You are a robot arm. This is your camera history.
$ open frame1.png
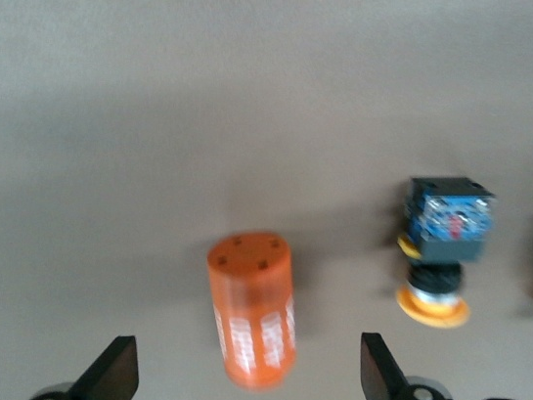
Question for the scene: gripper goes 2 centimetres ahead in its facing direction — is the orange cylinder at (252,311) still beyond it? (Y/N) Y
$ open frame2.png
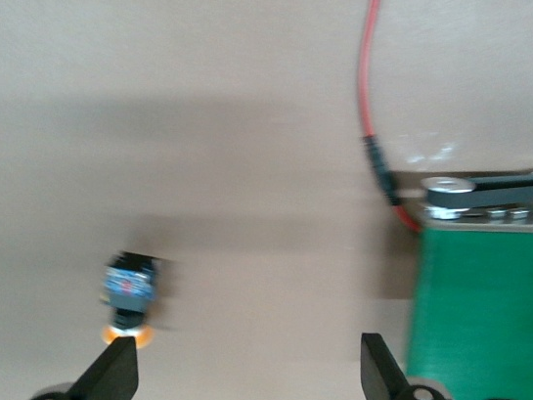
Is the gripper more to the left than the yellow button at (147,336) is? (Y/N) N
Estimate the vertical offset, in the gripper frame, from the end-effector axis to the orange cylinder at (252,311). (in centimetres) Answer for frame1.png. up: 0.2
